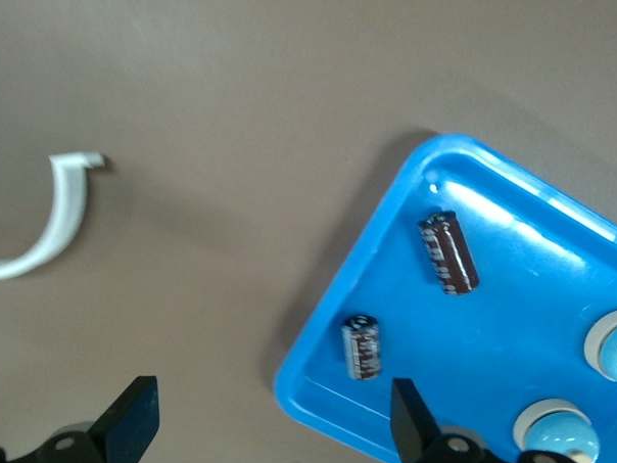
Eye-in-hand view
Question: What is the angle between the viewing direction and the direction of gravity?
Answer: 13°

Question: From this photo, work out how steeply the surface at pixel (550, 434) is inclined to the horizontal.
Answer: 40°

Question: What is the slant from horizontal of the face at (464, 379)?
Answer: 0°

